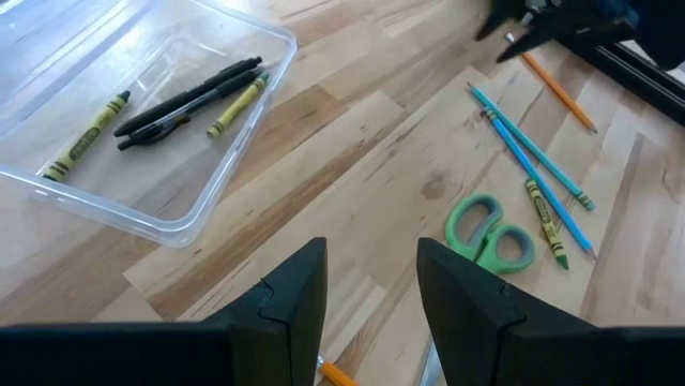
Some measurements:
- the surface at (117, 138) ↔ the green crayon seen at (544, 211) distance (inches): 14.5
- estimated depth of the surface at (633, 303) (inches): 12.0
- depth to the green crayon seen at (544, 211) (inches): 12.9
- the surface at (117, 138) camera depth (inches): 10.0
